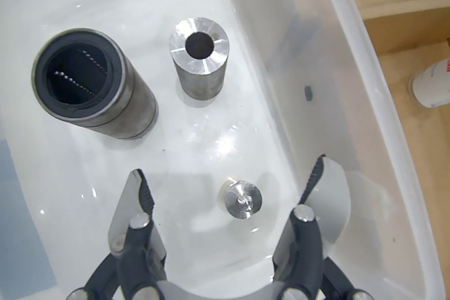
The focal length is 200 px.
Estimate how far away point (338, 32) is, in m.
0.088
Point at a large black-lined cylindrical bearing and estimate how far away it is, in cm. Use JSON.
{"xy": [93, 82], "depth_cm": 13.0}
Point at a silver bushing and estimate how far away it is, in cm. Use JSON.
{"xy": [200, 56], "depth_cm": 13.2}
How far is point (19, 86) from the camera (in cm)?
16.5
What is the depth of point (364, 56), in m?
0.084
